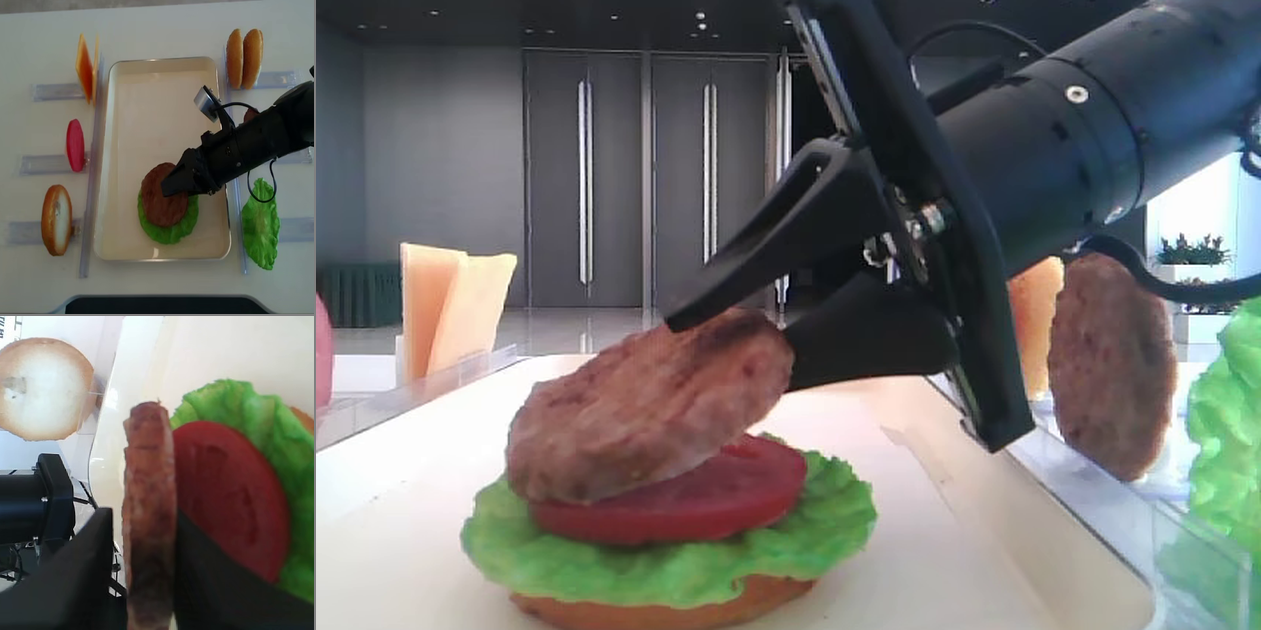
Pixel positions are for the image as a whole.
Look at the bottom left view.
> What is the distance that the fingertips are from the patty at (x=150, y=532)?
Distance is 1.0 inches.
